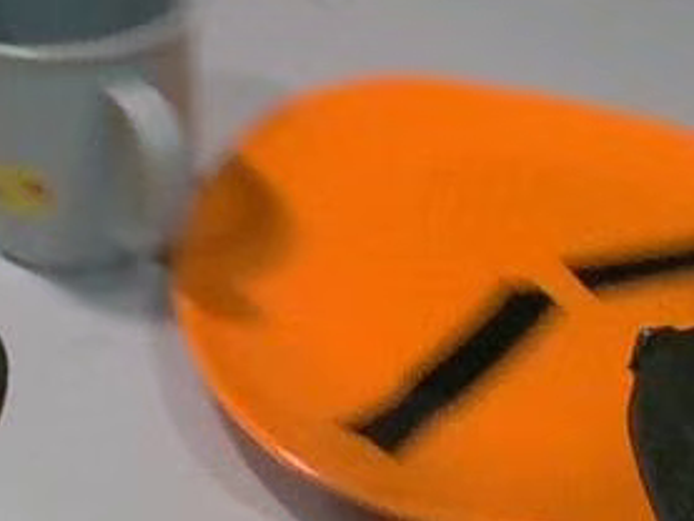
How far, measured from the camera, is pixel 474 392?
0.289 meters

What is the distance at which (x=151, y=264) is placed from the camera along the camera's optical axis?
1.090ft

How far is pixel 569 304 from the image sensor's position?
32.3 centimetres

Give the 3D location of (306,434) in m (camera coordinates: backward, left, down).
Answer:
(-0.261, 0.010, 0.045)

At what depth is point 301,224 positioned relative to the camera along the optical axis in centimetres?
35.1

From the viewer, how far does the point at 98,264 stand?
1.076ft

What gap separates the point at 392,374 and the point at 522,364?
0.123ft

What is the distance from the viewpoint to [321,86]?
44.6 centimetres

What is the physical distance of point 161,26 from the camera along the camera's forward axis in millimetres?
300

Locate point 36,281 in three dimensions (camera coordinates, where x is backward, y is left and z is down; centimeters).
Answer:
(-32.1, 10.0, 0.7)

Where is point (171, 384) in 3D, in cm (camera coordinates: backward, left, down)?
(-28.6, 5.0, 3.5)

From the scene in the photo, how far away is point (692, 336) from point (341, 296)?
22.7 cm

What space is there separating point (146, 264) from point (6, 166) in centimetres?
5.6

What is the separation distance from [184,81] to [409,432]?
12.8 cm

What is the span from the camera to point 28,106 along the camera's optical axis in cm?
28.9

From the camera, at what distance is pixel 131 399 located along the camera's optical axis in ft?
0.918
